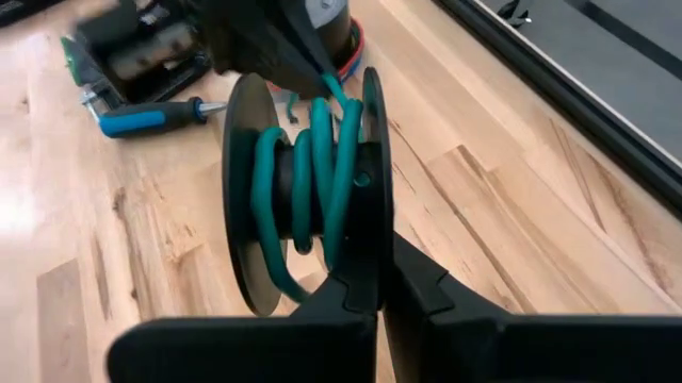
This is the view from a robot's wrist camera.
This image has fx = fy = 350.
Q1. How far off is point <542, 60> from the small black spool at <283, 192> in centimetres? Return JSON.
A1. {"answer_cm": 35.4}

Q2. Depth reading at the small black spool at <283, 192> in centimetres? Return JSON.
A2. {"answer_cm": 10.5}

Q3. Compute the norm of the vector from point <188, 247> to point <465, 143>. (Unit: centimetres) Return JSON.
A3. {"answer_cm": 29.0}

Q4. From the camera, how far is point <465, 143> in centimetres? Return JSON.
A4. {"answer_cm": 33.8}

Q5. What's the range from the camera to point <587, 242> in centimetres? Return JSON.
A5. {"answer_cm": 27.9}

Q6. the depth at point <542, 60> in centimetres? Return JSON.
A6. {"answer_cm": 34.6}

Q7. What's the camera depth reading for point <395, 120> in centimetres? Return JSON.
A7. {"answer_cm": 36.3}

